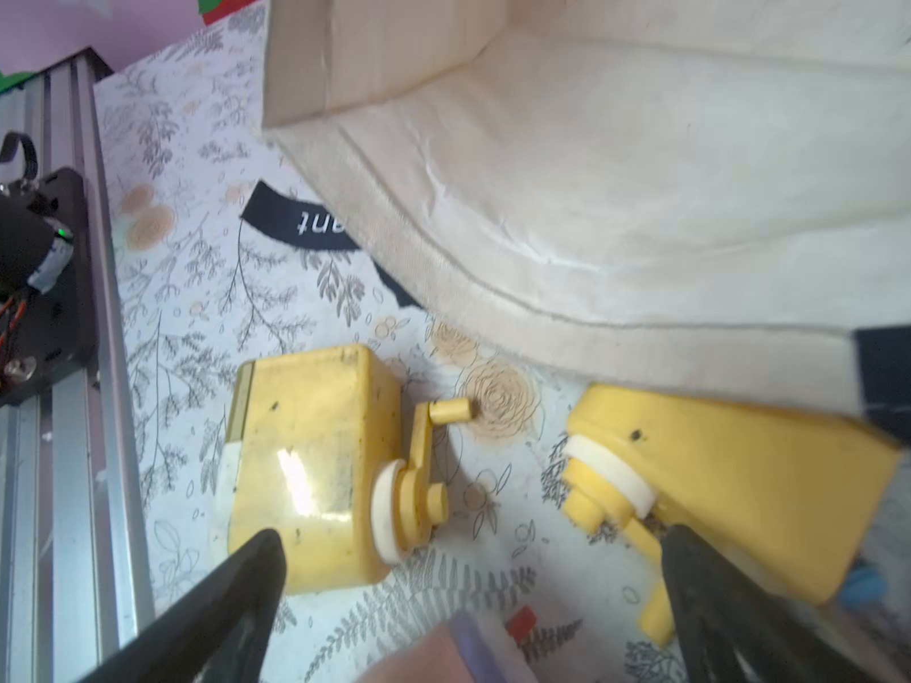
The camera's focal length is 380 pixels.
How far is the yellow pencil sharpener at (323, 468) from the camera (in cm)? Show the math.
True size ≈ 9.1 cm
Edges: (224, 446), (447, 497)
Size in pixels = √((447 − 224)² + (497 − 446)²) = 229 px
Depth = focal length × true size / size in pixels = 380 × 9.1 / 229 = 15.1 cm
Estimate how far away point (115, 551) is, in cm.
19.0
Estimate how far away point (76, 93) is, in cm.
39.8
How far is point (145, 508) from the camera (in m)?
0.197
